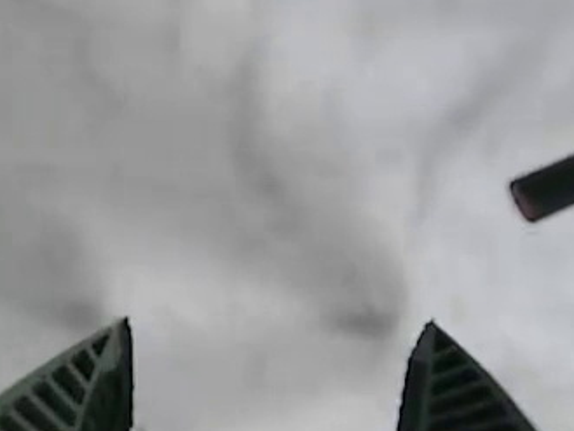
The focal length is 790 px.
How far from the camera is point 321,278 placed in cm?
12.9

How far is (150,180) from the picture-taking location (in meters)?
0.115

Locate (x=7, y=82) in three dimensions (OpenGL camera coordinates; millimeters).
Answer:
(-37, 18, -102)

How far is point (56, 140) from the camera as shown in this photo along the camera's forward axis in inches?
4.28

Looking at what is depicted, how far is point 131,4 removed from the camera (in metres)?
0.099

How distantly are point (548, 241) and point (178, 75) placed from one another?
2.54 inches

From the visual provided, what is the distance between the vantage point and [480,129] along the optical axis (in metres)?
0.117

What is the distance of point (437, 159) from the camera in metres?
0.119

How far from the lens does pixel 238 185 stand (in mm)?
117

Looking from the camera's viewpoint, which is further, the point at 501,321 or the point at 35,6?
the point at 501,321

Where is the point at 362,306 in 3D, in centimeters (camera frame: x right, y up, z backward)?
(1.2, -1.5, -13.4)

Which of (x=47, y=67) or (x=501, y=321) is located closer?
(x=47, y=67)

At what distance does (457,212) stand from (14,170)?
2.63 inches

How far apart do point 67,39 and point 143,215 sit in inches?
1.19

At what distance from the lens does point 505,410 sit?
10.5 centimetres

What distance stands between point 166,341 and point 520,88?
67 millimetres

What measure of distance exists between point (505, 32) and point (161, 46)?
0.148 feet

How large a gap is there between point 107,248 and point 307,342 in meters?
0.039

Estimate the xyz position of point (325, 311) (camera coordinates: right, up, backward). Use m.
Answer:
(0.006, -0.016, -0.133)

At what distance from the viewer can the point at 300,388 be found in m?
0.143
